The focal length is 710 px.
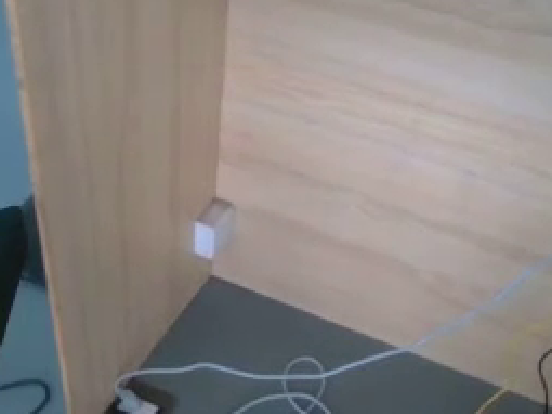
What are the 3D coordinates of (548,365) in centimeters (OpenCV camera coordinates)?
(49.8, 28.8, 130.8)

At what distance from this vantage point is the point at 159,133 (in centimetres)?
108.3

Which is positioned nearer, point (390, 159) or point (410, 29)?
point (410, 29)

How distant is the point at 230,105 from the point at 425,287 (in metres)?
0.485

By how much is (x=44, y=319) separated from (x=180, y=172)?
1.433 feet

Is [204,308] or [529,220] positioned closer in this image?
[529,220]

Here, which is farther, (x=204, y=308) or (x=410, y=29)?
(x=204, y=308)

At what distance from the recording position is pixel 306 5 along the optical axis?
1101 mm

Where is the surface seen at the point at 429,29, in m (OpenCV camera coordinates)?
(0.221, -0.254, 1.055)

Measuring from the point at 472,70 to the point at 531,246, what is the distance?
0.320 metres

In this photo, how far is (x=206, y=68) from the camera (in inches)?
45.46

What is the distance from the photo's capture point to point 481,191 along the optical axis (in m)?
1.171

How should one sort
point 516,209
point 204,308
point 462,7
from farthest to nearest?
point 204,308 → point 516,209 → point 462,7

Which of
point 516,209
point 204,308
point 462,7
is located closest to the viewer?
point 462,7

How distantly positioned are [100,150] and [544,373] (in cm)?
90.1

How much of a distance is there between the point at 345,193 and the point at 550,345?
459mm

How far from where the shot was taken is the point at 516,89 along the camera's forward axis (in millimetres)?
1057

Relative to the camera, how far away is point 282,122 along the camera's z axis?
48.70 inches

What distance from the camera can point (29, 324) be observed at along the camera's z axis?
136.6 centimetres

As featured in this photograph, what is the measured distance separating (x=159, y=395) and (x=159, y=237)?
1.028 feet

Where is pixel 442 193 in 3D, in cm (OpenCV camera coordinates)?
(27.6, -2.1, 119.8)

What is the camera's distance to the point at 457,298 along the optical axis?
1.311 metres

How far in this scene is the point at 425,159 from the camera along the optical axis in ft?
3.856
